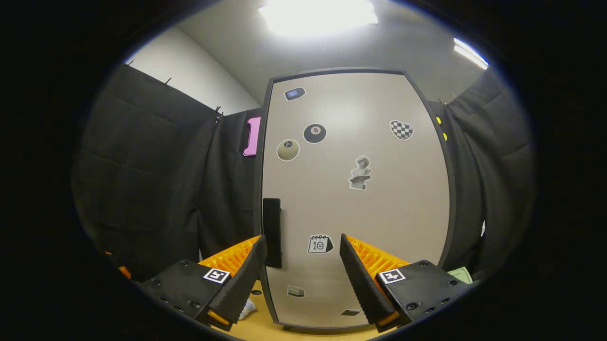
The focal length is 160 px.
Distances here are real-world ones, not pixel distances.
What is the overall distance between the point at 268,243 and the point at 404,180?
0.26 meters

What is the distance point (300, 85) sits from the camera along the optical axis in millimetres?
324

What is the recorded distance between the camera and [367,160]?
244 mm

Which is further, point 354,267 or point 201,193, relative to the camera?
point 201,193

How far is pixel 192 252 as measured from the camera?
0.71m

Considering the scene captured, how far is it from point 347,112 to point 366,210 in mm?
214

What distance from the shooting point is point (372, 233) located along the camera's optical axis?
0.706 feet

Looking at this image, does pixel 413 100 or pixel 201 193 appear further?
pixel 201 193

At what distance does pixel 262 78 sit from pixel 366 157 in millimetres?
2486

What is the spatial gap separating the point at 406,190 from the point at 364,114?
0.18 meters

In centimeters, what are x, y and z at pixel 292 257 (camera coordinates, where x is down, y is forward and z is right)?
(17.4, 23.9, -2.3)

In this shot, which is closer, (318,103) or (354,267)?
(354,267)

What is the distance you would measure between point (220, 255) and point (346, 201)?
8.00 inches

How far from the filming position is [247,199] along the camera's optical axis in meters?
0.79

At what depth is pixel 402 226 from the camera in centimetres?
20.2

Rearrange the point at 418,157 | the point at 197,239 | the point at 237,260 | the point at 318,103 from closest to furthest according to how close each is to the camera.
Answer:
the point at 237,260 < the point at 418,157 < the point at 318,103 < the point at 197,239

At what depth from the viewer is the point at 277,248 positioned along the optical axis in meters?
0.22

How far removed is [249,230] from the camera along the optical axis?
75.3 cm

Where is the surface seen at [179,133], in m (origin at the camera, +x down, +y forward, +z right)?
(-0.379, 0.882, -1.032)

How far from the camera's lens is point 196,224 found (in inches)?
30.52

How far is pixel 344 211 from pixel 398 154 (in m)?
0.15

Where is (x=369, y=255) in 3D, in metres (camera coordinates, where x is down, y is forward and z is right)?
(0.077, 0.101, 0.054)

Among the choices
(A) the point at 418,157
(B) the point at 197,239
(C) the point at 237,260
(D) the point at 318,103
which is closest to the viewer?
(C) the point at 237,260
